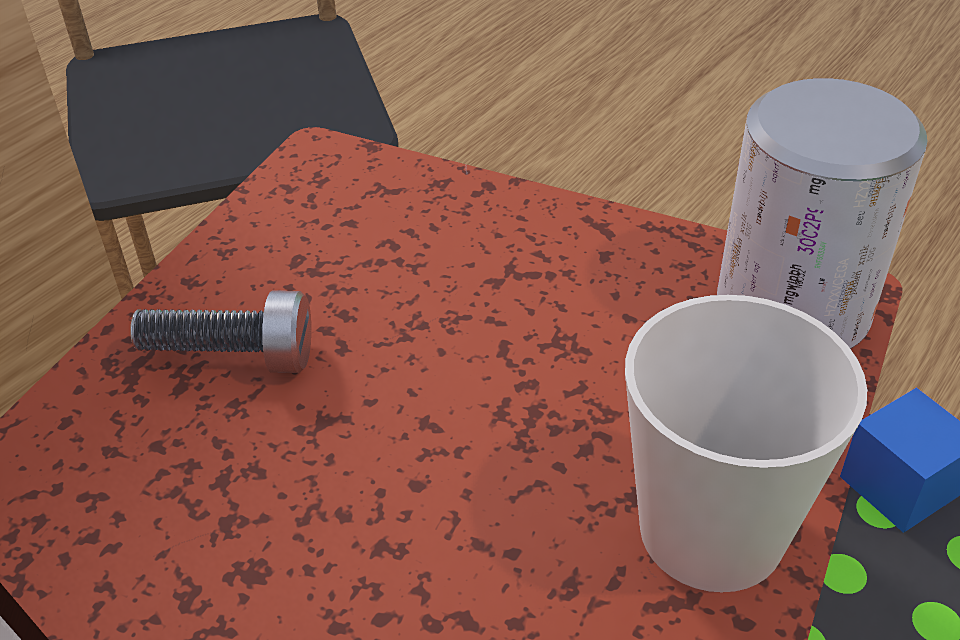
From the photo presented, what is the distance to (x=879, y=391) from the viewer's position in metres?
1.75

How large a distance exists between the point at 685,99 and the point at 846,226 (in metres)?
2.02

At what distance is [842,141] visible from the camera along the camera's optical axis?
447 mm

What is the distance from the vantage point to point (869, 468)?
441 millimetres

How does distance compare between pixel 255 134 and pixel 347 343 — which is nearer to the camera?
pixel 347 343

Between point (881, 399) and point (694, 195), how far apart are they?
58.9cm

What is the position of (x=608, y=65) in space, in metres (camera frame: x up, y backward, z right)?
(0.586, -2.507, 0.296)

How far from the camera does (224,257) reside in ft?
1.88

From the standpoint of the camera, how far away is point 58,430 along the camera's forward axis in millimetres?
488

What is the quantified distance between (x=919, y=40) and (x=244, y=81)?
66.94 inches

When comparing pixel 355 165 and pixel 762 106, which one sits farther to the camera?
pixel 355 165

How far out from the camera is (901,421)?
436 millimetres

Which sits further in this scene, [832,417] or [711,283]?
[711,283]

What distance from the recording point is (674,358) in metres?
0.42

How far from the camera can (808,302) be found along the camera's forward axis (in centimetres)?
48.1

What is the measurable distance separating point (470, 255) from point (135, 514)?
0.21 meters

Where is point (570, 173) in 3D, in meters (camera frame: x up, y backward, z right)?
(0.297, -2.205, 0.183)
